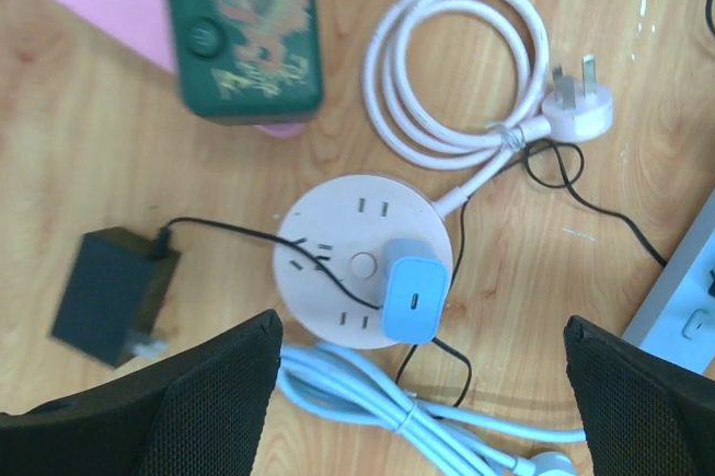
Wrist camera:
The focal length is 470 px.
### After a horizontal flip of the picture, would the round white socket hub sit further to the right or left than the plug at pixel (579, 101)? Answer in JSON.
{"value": "right"}

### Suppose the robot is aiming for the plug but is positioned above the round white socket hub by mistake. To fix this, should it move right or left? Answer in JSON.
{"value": "right"}

